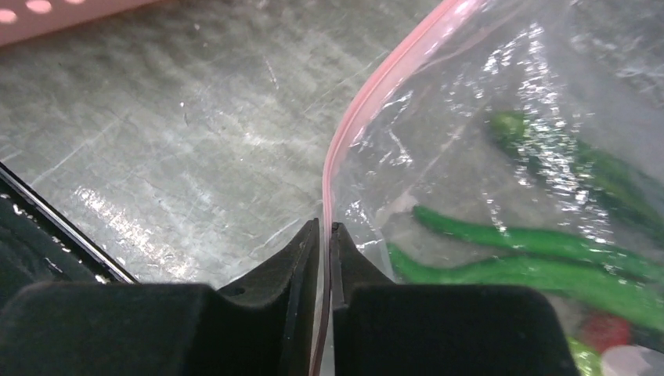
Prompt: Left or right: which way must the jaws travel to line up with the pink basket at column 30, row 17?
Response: left

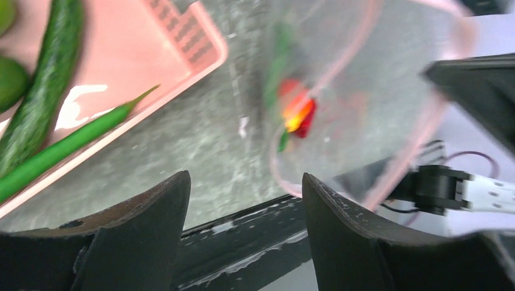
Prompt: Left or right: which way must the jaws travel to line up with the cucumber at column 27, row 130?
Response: left

